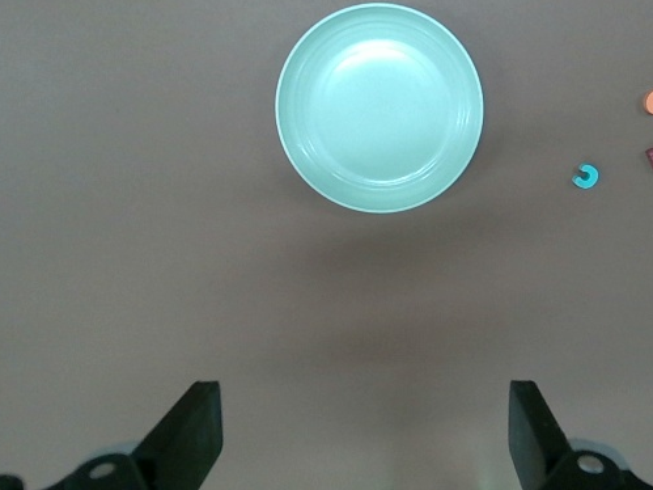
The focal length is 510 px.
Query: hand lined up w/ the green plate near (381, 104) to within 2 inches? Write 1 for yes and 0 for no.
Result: 0
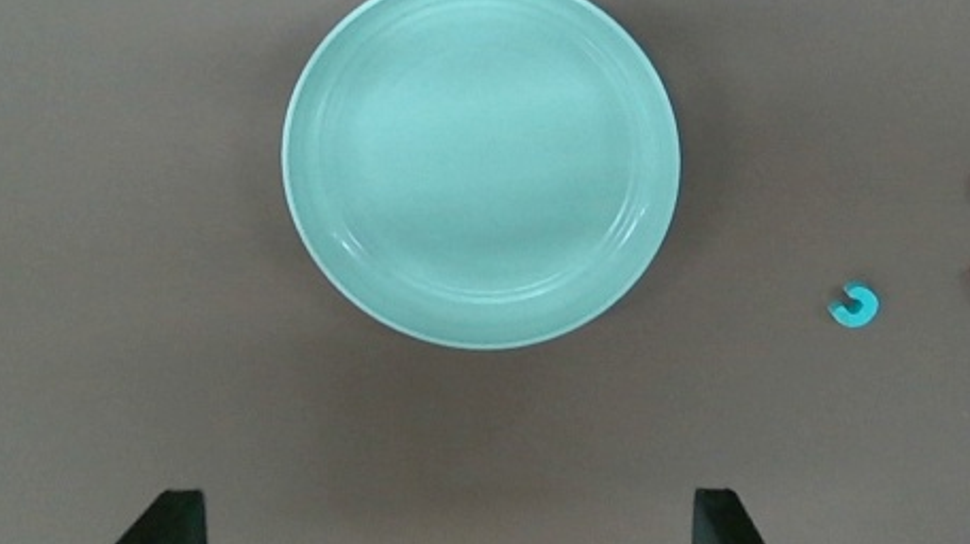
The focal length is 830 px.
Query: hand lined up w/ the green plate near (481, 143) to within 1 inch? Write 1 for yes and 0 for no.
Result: 0
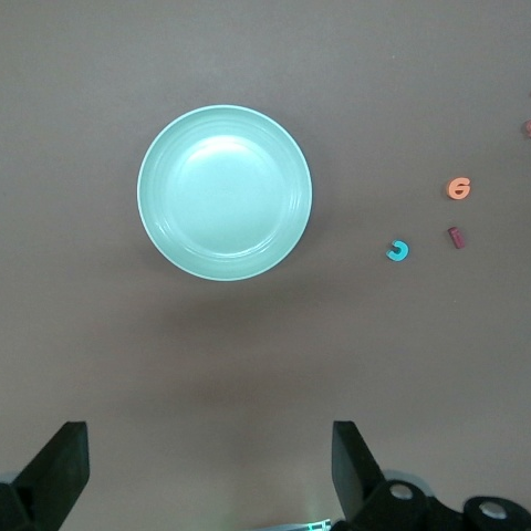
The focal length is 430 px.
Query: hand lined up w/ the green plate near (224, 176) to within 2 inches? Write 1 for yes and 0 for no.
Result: 0
